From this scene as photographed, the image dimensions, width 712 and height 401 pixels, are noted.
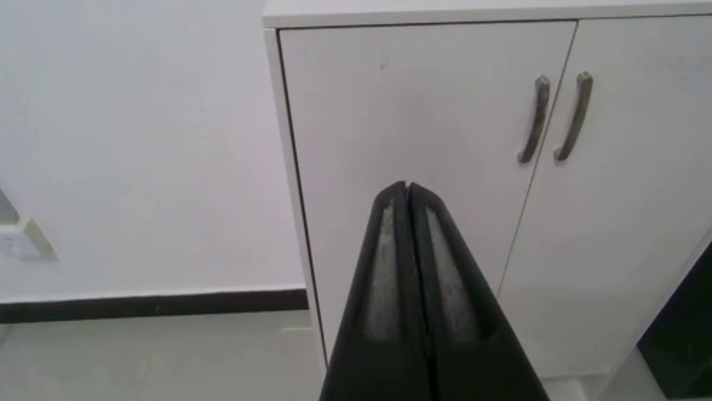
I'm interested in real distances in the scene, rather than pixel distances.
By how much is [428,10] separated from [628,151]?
25.3 cm

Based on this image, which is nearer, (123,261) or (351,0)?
(351,0)

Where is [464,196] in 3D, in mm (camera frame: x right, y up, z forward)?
(111, 4, 477)

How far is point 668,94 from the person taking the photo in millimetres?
407

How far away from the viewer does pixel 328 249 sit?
51.2 centimetres

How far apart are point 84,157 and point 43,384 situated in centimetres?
49.1

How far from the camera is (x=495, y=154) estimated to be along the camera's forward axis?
1.456 ft

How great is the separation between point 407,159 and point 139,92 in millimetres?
441

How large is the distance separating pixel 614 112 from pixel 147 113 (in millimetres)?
607

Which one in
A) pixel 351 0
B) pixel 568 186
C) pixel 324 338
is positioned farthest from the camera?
pixel 324 338

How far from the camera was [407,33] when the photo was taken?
1.170 ft

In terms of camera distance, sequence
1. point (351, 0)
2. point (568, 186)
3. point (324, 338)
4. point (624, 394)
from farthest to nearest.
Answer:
point (624, 394), point (324, 338), point (568, 186), point (351, 0)

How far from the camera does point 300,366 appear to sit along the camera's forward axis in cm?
92.1

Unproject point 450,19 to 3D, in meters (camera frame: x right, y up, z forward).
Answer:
(0.071, 0.135, 0.351)

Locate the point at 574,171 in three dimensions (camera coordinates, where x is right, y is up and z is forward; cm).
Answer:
(21.9, 2.8, 46.3)

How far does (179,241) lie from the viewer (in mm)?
875

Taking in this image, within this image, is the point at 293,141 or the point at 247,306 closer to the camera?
the point at 293,141

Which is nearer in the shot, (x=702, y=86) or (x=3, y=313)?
(x=702, y=86)

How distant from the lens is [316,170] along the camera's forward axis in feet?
1.431

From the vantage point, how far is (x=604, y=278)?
582 millimetres

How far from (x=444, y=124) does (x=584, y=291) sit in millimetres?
343

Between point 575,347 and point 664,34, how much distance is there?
49.6 centimetres

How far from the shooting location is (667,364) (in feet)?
2.721
